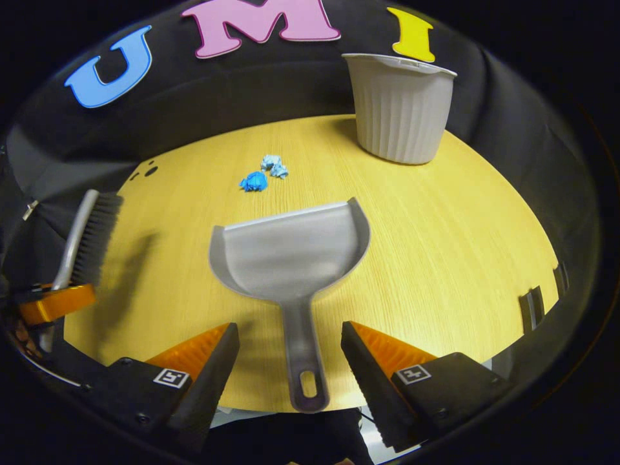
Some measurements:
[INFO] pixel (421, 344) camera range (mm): 172
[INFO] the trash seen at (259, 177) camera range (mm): 340
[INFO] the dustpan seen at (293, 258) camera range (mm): 255
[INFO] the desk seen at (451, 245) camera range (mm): 244
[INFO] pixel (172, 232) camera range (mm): 307
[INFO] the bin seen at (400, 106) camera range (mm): 248
